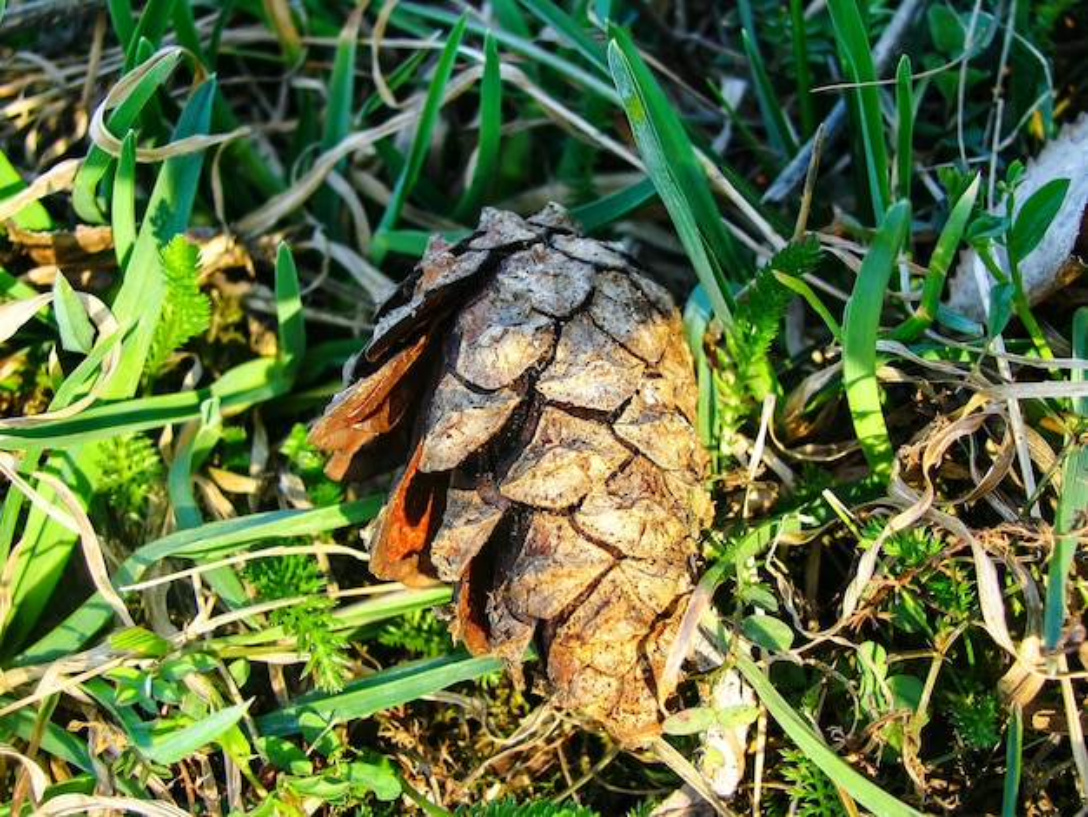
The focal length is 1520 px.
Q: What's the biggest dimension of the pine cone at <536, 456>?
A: I'd say 0.048 meters.
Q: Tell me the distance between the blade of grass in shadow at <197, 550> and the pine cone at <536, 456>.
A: approx 0.035 meters
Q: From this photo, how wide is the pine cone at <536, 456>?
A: Somewhere near 0.032 meters.
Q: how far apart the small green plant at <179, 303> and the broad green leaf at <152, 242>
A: The distance is about 0.008 meters.
